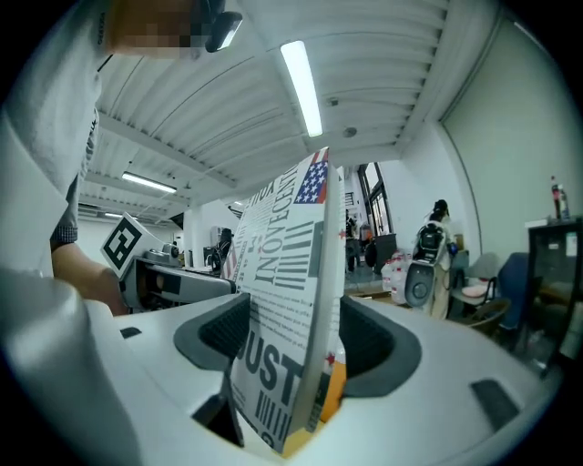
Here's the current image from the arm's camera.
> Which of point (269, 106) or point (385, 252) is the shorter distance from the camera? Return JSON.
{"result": "point (269, 106)"}
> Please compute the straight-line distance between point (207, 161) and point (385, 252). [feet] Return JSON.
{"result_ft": 12.9}
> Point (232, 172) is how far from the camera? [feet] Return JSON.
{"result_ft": 9.0}
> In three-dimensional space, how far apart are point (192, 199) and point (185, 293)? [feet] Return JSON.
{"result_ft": 15.3}
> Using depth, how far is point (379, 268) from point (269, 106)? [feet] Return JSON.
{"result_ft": 11.0}
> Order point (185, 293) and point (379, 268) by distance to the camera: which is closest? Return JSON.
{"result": "point (185, 293)"}
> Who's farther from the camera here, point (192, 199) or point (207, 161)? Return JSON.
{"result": "point (192, 199)"}
